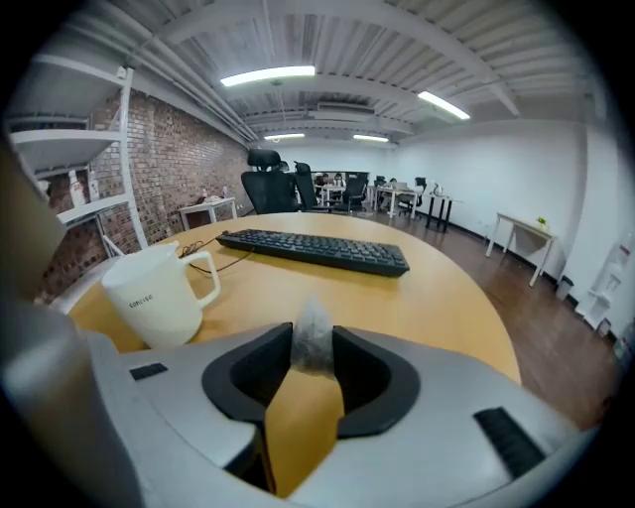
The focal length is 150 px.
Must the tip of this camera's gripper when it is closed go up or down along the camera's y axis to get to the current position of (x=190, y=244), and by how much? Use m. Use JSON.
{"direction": "up", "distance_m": 0.076}

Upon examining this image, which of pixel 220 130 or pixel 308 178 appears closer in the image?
pixel 308 178

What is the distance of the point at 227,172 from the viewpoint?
10.029ft

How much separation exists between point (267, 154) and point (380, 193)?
3.925m

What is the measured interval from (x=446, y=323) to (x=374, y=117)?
499.9cm

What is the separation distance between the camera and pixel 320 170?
466.2cm

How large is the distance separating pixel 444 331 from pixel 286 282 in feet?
0.737

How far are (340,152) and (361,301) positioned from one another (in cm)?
552.0

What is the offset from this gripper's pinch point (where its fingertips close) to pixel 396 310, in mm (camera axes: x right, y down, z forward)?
(107, 20, 64)

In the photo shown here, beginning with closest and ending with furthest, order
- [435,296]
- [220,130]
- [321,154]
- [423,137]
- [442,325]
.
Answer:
[442,325] < [435,296] < [220,130] < [423,137] < [321,154]

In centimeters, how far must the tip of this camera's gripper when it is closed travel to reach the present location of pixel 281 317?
7.7

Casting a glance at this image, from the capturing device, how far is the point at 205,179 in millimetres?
2234

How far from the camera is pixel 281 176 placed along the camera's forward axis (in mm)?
1304

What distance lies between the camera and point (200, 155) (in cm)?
199.0

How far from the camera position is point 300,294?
0.207 metres

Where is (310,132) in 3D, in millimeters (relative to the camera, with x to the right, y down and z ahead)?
(-223, -3844, 4051)

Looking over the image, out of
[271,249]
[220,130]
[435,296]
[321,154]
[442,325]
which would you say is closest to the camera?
[442,325]

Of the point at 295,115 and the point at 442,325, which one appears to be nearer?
the point at 442,325

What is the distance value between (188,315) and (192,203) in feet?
8.948

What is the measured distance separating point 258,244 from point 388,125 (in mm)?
4986

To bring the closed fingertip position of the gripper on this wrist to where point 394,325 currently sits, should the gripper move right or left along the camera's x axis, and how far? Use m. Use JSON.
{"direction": "right", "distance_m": 0.095}

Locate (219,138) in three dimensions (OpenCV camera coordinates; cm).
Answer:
(-217.4, -254.9, 251.6)

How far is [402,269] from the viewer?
0.207 m

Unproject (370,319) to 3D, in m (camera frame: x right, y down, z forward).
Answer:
(0.063, 0.080, 0.162)

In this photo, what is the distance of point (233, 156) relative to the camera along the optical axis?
10.752 ft

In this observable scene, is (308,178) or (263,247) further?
(308,178)

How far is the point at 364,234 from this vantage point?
41.4 cm
